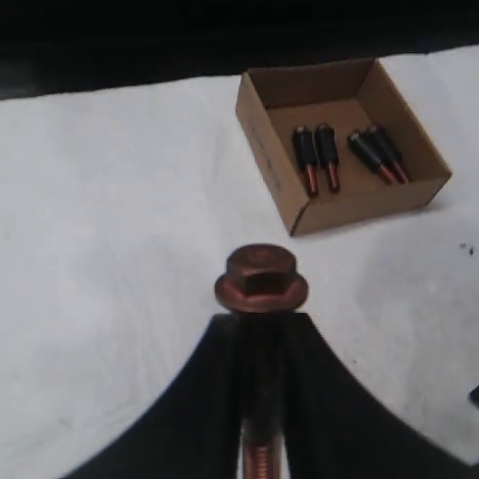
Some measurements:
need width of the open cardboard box 15.2 cm
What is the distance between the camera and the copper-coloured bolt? 10.1 cm
